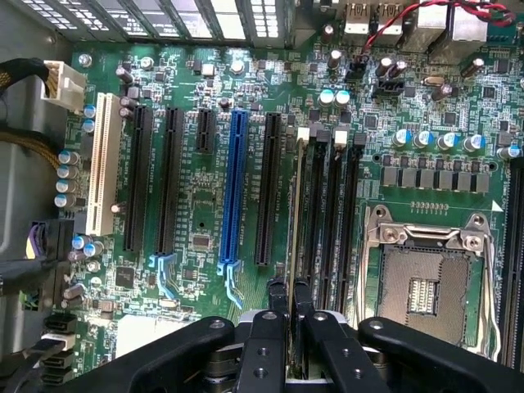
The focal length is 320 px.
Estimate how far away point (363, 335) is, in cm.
10.4
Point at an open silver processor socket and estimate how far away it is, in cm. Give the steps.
Pixel: (426, 286)
Edge pixels: (357, 275), (494, 286)
Span in the image = √((494 − 357)² + (286 − 275)²) = 137 px
Actual span ≈ 7.6 cm
Depth = focal length × actual span / span in the image = 320 × 7.6 / 137 = 17.8 cm
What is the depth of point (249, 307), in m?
0.199
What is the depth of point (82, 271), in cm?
20.8
